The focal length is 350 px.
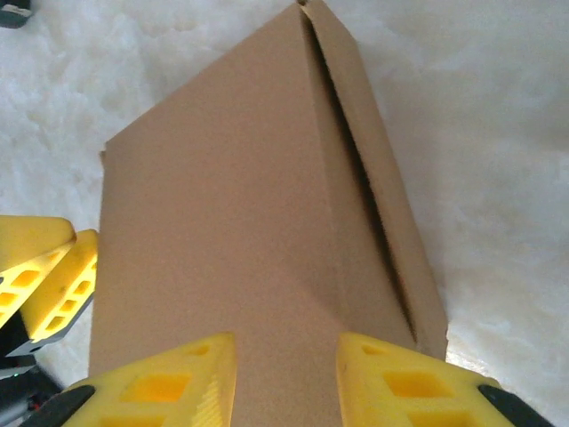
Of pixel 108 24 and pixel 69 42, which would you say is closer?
pixel 108 24

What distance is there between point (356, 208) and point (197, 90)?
9.5 cm

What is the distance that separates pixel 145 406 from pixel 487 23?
17.7cm

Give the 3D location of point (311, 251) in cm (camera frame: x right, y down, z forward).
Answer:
(0.8, 1.1, 11.0)

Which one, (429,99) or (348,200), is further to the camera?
(429,99)

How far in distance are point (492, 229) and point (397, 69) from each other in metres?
0.09

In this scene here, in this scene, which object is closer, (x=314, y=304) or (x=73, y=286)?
(x=314, y=304)

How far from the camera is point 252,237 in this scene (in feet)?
0.41

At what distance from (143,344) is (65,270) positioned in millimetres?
76

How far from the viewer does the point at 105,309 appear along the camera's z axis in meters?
0.18

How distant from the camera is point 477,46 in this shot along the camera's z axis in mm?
146

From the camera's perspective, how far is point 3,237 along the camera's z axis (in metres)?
0.16

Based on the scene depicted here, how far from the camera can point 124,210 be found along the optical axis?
0.18m

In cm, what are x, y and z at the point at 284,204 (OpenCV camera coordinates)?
(0.0, -0.4, 11.9)

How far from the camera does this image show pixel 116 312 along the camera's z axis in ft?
0.57

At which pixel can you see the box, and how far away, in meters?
[240,196], 0.132 meters

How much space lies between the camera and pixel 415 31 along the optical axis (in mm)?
158

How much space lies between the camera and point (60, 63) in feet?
1.00
